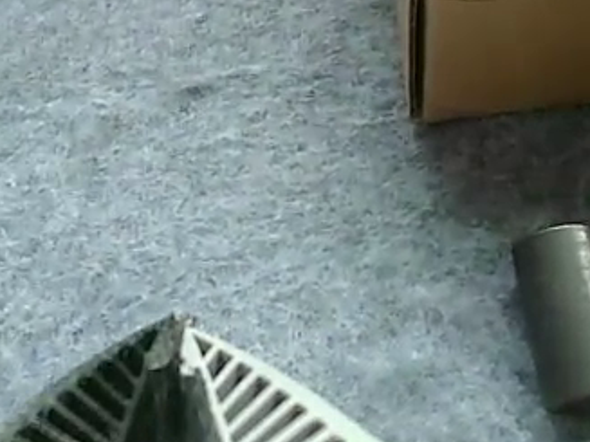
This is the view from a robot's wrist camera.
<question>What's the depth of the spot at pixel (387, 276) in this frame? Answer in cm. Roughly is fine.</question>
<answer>Approximately 18 cm.</answer>
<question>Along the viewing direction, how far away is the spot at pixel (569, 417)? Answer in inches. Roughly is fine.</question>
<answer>Approximately 7 in.</answer>
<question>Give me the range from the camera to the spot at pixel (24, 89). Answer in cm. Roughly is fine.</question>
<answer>The spot at pixel (24, 89) sits about 22 cm away.</answer>
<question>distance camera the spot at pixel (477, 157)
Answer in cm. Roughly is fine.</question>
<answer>The camera is 19 cm from the spot at pixel (477, 157).</answer>
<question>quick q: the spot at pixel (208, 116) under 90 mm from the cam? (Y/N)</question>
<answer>N</answer>
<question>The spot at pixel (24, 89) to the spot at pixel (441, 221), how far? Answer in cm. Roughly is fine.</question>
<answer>12 cm or so.</answer>
